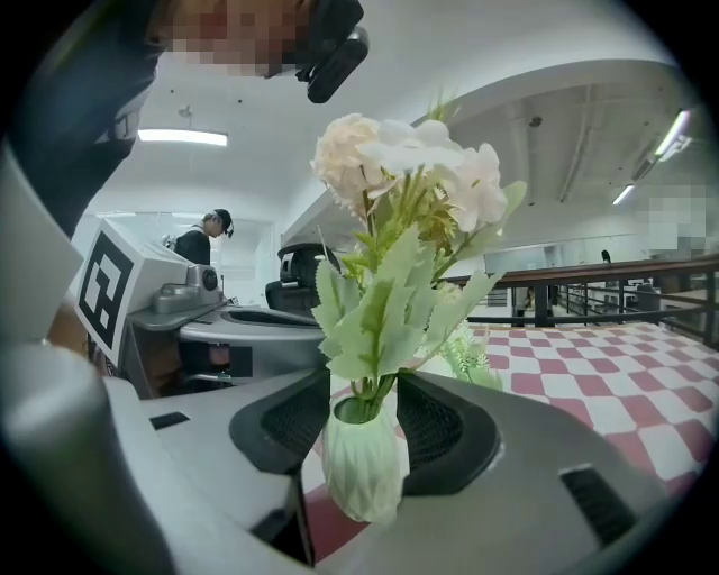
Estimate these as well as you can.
From where the picture was taken, pixel (260, 156) is about 2.2 m away.
From where the picture was taken, pixel (291, 204) is about 2.9 m away.
From where the picture was taken, pixel (294, 212) is about 2.8 m away.
From where the picture was taken, pixel (285, 222) is about 3.1 m away.
From where the picture was taken, pixel (273, 298) is about 0.8 m away.
From where the picture was taken, pixel (236, 191) is about 2.6 m away.
The scene depth at pixel (254, 147) is 2.0 m.
The vector from pixel (260, 156) to pixel (294, 212) has a length of 1.2 m.
